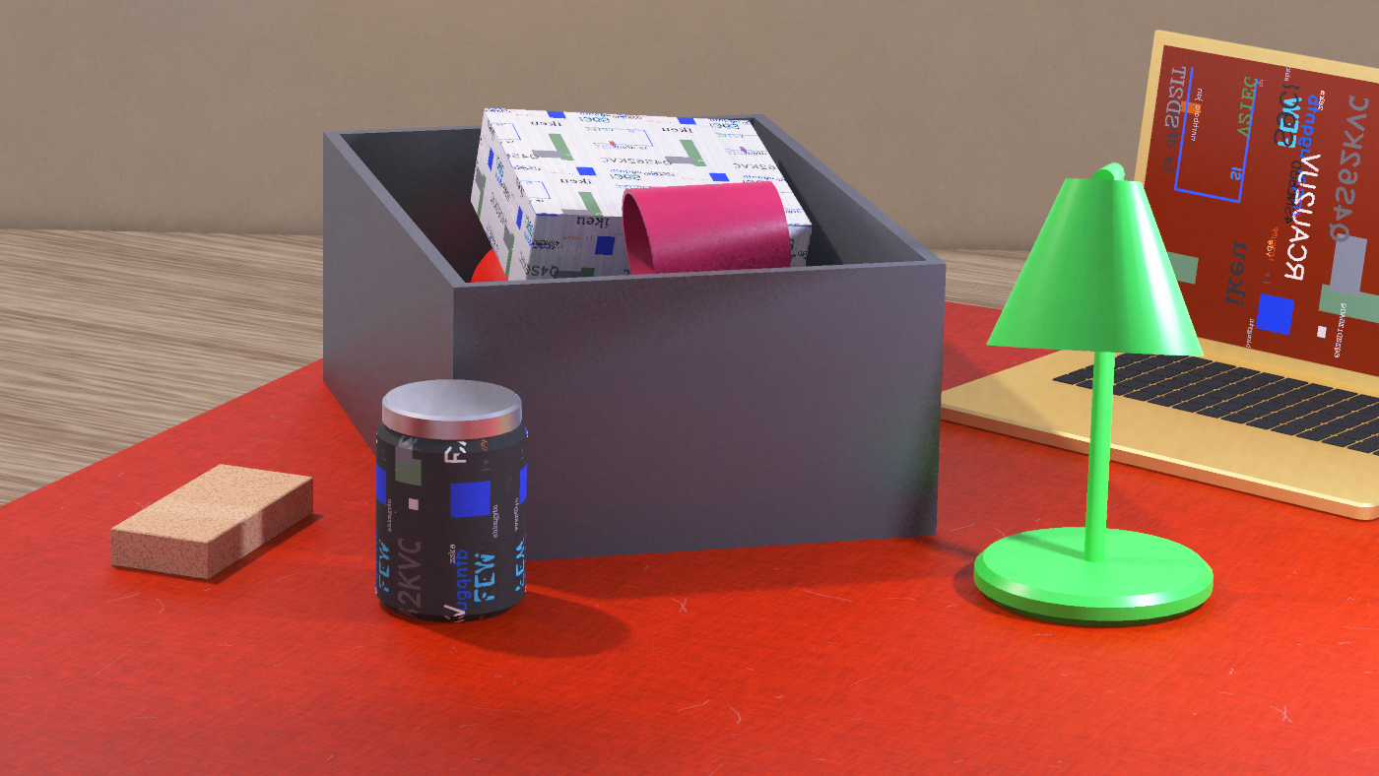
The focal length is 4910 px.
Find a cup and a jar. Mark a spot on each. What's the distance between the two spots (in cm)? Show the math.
Cup: at (705, 227), depth ≈ 295.9 cm
Jar: at (450, 500), depth ≈ 277.0 cm
Difference in the image plane ≈ 21.6 cm
Depth difference = 295.9 − 277.0 = 18.9 cm
Distance = √(difference in the image plane² + depth difference²) = √(21.6² + 18.9²) = 28.7 cm
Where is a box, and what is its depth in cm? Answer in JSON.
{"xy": [212, 521], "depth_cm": 289.0}
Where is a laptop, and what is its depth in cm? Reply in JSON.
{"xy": [1252, 286], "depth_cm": 331.0}
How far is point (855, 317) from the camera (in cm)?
291.8
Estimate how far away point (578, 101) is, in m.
6.680
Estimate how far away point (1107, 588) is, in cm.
282.3
